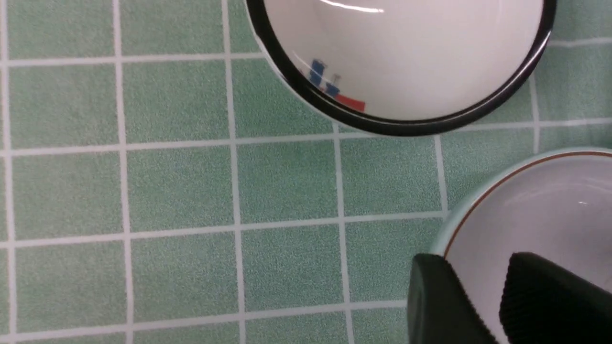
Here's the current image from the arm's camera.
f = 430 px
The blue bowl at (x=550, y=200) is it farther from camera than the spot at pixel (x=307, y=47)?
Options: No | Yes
Yes
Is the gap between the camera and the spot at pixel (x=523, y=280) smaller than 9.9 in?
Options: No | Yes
Yes
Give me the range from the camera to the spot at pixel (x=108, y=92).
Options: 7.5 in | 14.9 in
7.5 in
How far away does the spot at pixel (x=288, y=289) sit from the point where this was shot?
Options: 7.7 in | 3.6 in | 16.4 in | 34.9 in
7.7 in
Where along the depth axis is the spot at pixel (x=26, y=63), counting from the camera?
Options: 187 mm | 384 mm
187 mm
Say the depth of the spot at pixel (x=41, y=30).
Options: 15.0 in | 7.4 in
7.4 in
